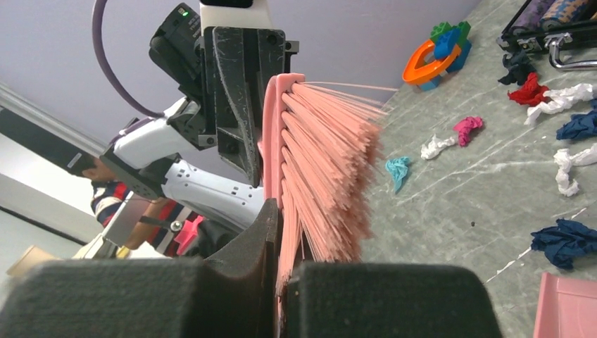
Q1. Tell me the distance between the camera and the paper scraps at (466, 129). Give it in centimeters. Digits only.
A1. 46.8

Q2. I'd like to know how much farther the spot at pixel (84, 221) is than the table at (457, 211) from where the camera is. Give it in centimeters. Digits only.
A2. 237.5

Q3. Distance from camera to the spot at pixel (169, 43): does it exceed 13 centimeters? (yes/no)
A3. Yes

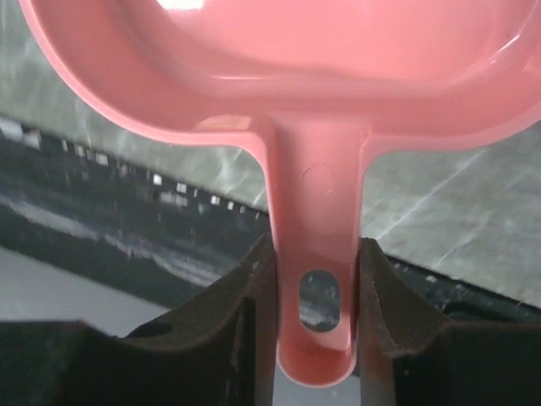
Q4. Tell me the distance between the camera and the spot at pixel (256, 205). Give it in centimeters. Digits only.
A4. 28.3

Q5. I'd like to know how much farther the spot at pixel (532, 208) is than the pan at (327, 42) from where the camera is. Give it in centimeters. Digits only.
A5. 8.8

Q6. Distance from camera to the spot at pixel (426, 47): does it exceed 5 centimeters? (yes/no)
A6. Yes

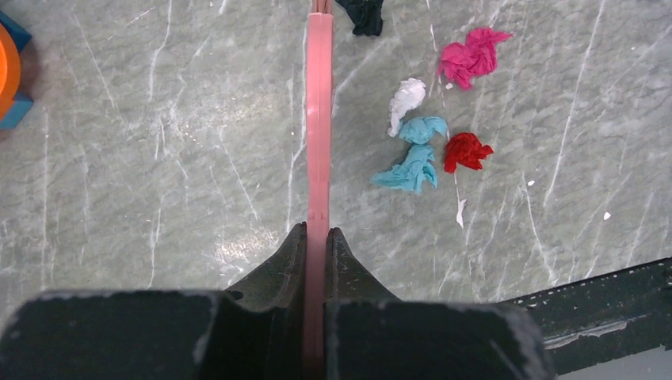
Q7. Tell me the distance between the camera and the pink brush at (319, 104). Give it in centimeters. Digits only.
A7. 13.6

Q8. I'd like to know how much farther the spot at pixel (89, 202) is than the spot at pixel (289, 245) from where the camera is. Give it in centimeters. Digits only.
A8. 21.6

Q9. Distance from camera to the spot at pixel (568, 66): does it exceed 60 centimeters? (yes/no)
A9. No

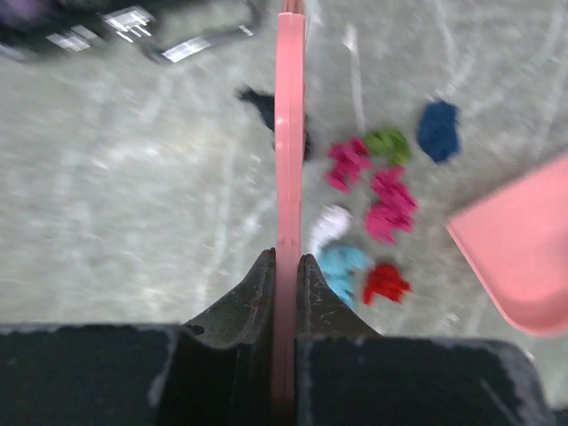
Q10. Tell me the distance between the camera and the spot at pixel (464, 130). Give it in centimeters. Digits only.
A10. 36.3

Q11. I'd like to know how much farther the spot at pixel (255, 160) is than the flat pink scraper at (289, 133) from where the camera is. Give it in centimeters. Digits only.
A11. 22.1

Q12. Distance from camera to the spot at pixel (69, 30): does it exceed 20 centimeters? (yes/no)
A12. Yes

